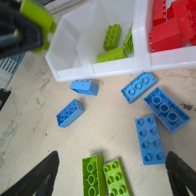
The containers at 115,69 lies ahead of the gripper tips, along the gripper axis, by 156 millimetres.
Relative to the jaws, the side-to-side position of the containers at 115,69 is 9 millimetres to the right.
